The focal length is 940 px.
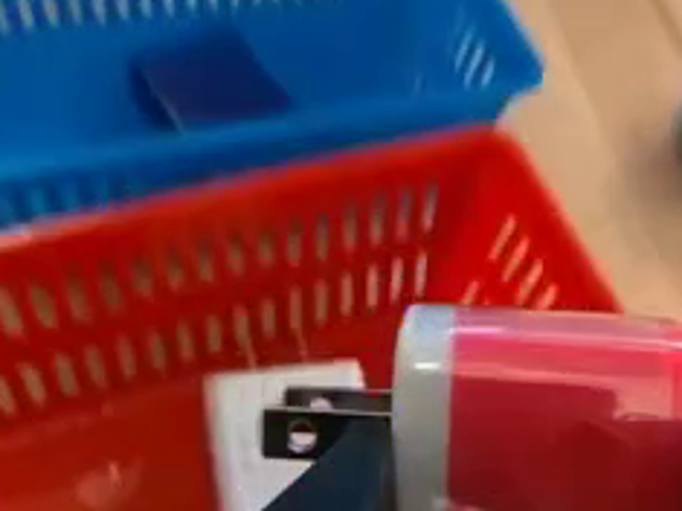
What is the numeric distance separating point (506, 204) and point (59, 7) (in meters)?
0.156

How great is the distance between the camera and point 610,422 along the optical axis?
0.102 meters

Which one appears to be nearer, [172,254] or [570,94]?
[172,254]

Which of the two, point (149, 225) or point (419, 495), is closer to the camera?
point (419, 495)

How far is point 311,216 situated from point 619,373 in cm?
12.8

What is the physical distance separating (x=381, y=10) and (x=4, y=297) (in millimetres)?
166

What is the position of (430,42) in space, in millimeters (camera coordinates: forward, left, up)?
(290, -28, 65)

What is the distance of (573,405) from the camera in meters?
0.103

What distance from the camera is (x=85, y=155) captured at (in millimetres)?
214

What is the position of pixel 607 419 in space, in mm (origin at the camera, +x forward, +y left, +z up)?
(102, -30, -18)

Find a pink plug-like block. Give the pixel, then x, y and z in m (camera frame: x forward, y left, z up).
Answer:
[544, 471], at (0.103, -0.023, -0.024)

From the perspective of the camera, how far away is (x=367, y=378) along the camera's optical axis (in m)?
0.250

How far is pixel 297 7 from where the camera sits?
32.4 centimetres

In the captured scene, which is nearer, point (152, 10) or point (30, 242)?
point (30, 242)

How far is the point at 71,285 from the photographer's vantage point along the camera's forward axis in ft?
0.697

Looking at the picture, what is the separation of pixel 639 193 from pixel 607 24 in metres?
0.080

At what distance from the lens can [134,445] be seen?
0.233 meters

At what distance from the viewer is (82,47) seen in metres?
0.309
